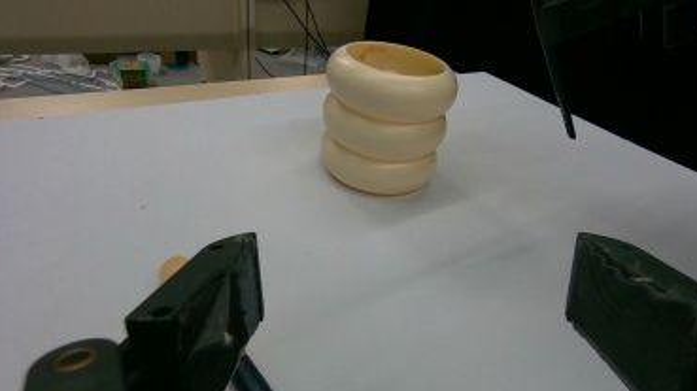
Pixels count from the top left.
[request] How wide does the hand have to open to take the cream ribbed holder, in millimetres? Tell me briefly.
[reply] My estimate is 98 millimetres.
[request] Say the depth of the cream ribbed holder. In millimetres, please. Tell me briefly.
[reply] Roughly 284 millimetres from the viewpoint.
